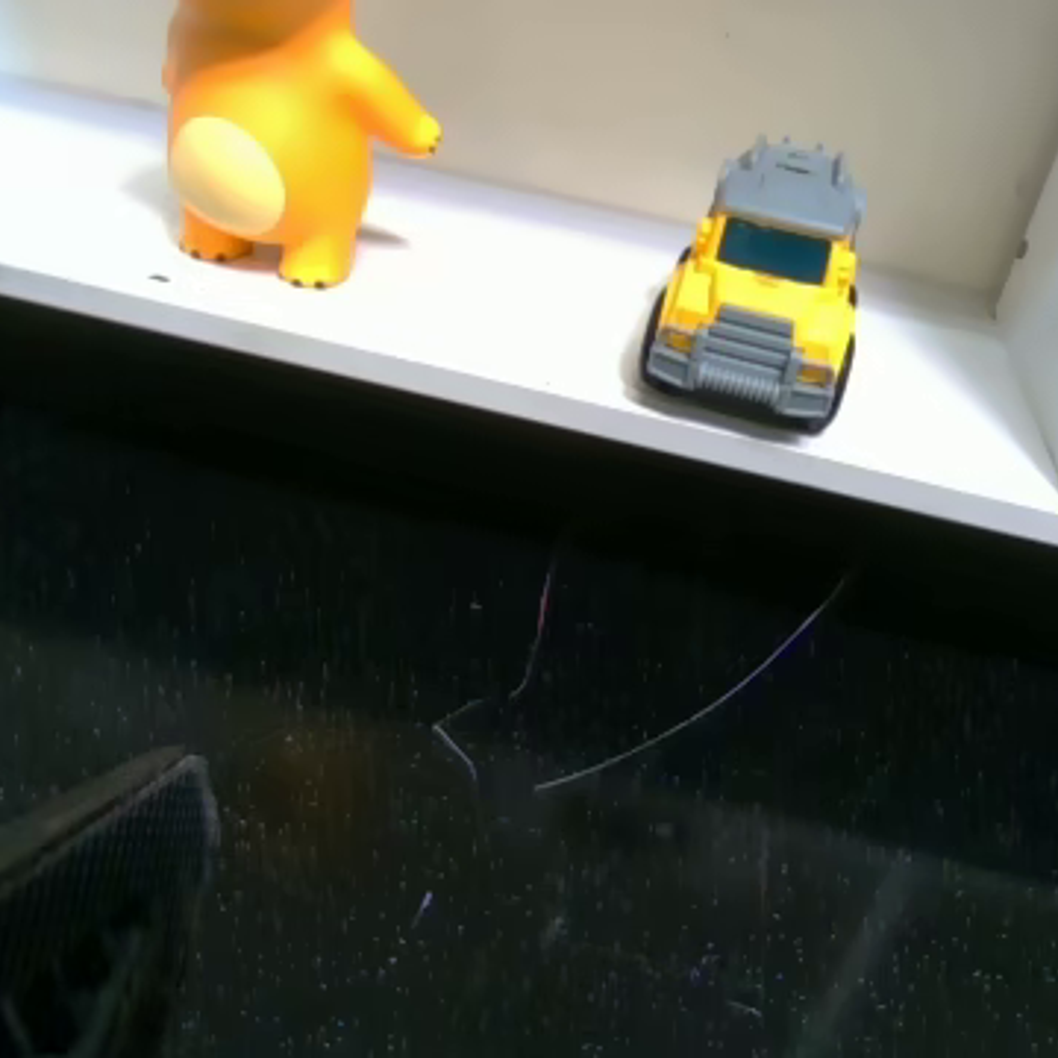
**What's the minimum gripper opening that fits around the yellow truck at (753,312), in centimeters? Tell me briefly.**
Side to side, the width of the yellow truck at (753,312) is about 5.2 centimeters.

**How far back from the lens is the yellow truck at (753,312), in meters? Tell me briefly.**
The range from the camera to the yellow truck at (753,312) is 0.272 meters.

